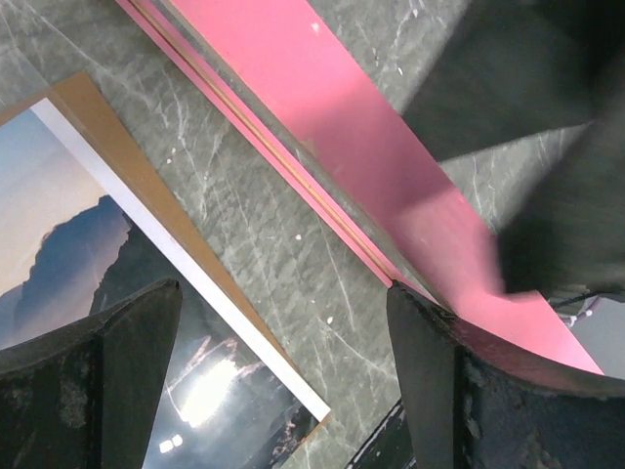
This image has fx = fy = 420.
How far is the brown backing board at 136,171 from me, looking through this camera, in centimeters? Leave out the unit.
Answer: 36.4
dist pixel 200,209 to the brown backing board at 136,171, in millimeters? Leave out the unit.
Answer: 65
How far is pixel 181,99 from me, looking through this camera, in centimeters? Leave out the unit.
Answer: 38.3
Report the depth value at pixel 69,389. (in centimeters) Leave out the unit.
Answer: 7.6
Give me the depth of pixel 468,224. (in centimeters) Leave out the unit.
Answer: 11.8
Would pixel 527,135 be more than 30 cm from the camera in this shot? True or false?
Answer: False.
